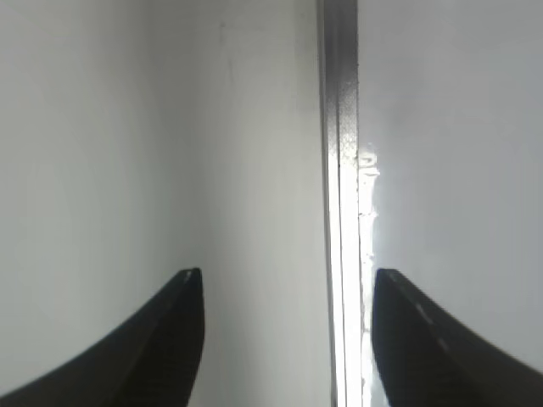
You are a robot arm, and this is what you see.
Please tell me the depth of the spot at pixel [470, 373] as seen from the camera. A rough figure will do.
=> That's 7 cm.
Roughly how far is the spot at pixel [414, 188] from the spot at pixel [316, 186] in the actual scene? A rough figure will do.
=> Roughly 6 cm in a straight line.
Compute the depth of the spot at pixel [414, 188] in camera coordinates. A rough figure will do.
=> About 24 cm from the camera.
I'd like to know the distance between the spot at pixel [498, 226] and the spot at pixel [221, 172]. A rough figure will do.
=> Close to 16 cm.
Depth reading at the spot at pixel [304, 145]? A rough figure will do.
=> Depth: 24 cm.
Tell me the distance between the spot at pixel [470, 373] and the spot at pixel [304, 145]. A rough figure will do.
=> Close to 18 cm.
